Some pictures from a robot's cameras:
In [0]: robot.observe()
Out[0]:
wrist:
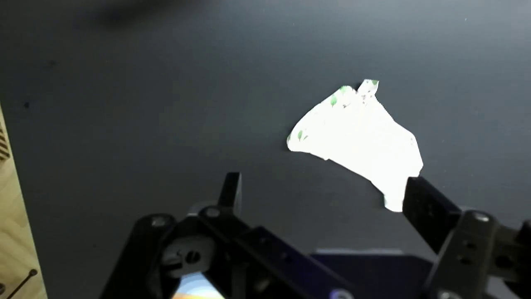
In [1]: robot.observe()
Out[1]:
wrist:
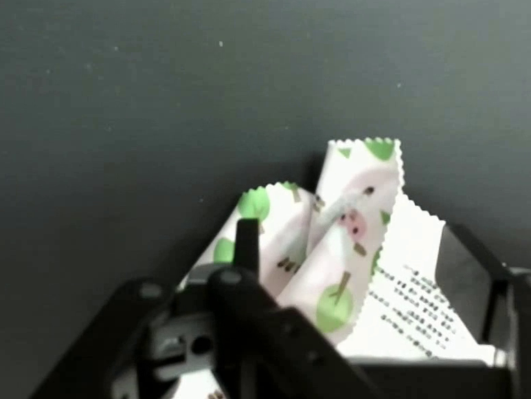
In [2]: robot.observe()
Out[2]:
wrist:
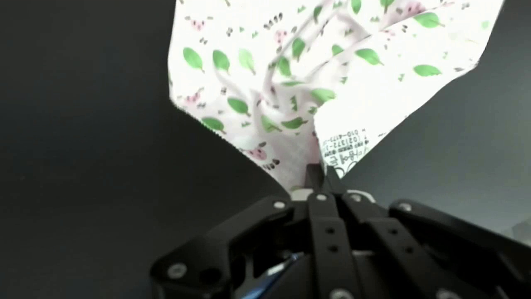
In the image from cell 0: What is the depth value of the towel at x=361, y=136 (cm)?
~52 cm

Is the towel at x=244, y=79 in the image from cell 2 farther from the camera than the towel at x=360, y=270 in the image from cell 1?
Yes

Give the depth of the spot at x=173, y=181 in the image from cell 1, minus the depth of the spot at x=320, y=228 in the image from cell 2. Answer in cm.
9 cm

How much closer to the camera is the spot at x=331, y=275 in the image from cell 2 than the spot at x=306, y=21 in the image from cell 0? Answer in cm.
41 cm

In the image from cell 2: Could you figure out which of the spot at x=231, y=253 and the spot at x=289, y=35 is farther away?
The spot at x=289, y=35

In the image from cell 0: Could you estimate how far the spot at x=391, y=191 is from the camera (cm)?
~55 cm

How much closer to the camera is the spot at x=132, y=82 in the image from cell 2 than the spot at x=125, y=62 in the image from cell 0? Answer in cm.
27 cm

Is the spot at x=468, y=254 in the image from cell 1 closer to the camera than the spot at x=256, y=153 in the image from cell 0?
Yes

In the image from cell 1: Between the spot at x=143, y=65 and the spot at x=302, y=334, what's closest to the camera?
The spot at x=302, y=334

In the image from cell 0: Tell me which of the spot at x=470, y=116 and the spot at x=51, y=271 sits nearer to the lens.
The spot at x=470, y=116

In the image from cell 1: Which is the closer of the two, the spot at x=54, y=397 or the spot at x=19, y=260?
The spot at x=54, y=397

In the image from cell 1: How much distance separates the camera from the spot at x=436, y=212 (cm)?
~19 cm

